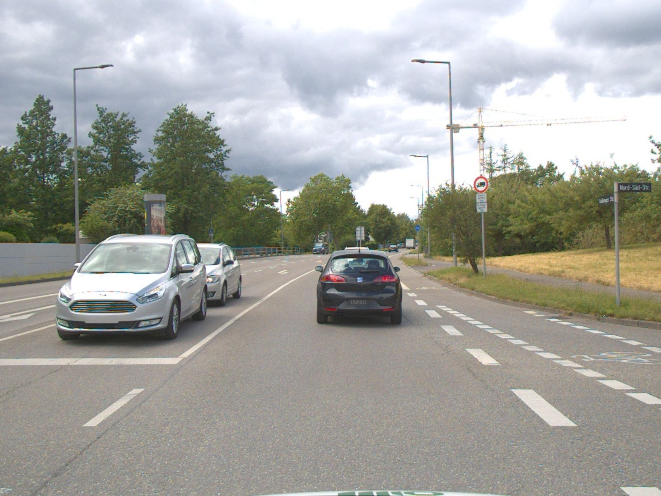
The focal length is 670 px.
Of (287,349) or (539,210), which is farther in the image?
(539,210)

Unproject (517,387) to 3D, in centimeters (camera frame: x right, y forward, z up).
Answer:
(208, 737, -148)

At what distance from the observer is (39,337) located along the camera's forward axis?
37.5 ft

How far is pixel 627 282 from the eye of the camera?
2159 cm

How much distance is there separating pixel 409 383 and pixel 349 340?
3.51 meters

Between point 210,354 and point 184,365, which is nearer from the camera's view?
point 184,365

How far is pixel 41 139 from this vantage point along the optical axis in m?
72.6

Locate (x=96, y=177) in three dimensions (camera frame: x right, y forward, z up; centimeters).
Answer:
(-2539, 7354, 729)

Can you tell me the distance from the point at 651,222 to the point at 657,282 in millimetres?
5098

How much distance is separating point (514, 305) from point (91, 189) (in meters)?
70.2

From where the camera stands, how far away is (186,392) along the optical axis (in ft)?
23.1

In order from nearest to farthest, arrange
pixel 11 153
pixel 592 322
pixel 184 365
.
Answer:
pixel 184 365
pixel 592 322
pixel 11 153

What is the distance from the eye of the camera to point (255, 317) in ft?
47.7

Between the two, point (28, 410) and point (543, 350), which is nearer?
point (28, 410)

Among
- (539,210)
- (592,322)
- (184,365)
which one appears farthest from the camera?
(539,210)

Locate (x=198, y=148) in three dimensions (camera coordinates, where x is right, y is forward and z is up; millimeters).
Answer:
(-13589, 69232, 9783)

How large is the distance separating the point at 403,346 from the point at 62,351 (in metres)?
5.10

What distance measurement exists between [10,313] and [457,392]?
472 inches

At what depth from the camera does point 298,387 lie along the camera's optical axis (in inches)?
288

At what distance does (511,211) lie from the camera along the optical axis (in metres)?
52.6

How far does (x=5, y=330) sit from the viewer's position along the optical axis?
40.6ft

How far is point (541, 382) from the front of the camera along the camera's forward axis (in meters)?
7.57

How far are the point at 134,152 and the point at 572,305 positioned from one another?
62.5 metres
